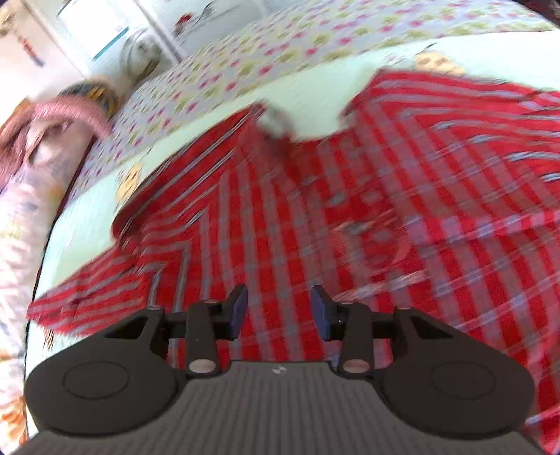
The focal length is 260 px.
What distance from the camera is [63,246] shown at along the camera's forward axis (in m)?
0.454

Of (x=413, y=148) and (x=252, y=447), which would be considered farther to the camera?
(x=413, y=148)

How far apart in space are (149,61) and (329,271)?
2.051 metres

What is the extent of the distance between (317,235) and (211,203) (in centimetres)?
12.4

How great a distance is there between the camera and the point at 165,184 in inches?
11.47

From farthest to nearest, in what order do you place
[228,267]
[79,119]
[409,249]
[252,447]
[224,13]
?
[224,13] > [79,119] > [228,267] > [409,249] > [252,447]

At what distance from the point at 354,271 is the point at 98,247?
398 mm

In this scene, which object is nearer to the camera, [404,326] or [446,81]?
[404,326]

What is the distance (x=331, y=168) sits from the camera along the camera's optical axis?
23.7cm

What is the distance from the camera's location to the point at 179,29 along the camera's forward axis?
1.303 meters

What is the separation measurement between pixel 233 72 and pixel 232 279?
495 millimetres

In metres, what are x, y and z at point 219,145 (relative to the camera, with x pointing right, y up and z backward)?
(-0.074, 0.097, -0.288)

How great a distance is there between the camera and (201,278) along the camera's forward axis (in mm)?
232

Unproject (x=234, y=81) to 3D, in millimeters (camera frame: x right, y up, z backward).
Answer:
(-100, 302, -470)

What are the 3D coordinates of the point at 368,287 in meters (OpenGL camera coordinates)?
(0.059, -0.041, -0.172)

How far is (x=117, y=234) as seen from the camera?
0.937 ft

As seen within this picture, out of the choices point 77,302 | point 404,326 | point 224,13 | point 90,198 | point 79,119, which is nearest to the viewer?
point 404,326

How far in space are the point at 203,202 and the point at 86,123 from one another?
0.866 m

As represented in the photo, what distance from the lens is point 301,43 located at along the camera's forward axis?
46.2 centimetres

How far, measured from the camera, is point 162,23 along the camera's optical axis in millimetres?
1237

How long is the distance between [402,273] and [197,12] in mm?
1934

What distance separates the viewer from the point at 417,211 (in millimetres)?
178

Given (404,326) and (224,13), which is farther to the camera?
(224,13)
